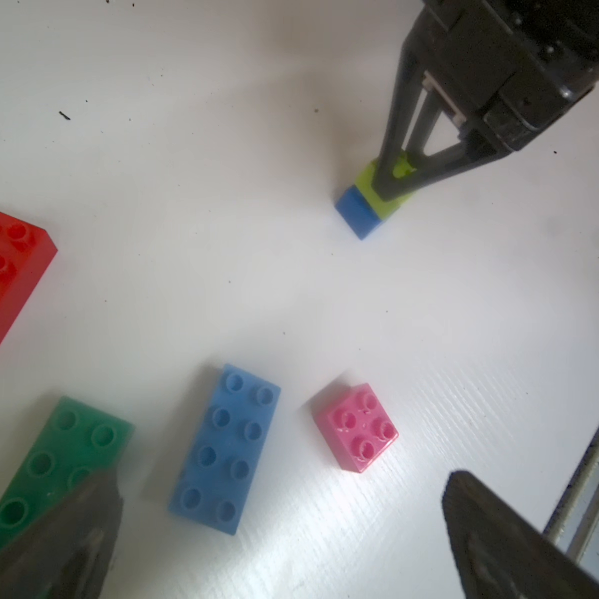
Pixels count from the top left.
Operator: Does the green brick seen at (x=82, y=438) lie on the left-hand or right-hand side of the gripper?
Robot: Left.
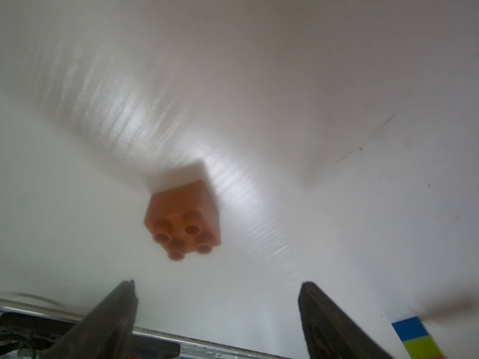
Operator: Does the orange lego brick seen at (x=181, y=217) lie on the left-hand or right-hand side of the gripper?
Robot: Left.
